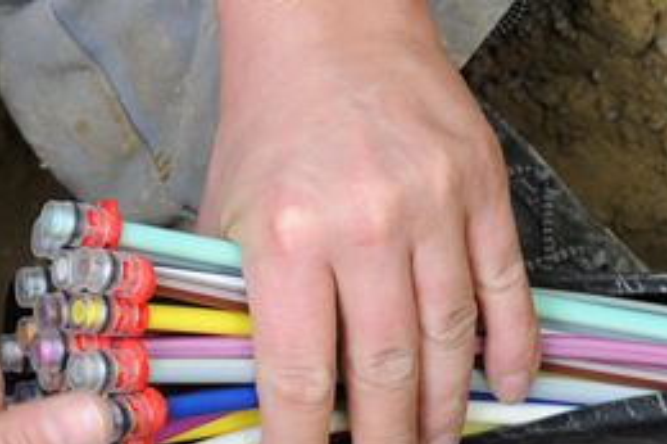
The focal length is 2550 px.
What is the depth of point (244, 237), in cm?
80.7
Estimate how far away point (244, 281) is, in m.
0.819
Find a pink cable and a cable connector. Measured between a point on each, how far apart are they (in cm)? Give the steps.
Pink cable: at (560, 350), depth ≈ 85.4 cm
Cable connector: at (103, 273), depth ≈ 80.1 cm
Offset across the image ≈ 14.8 cm
Depth offset = 85.4 - 80.1 = 5.3 cm
Distance = sqrt(offset across the image^2 + depth offset^2) = sqrt(14.8^2 + 5.3^2) = 15.7 cm
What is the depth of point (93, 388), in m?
0.807
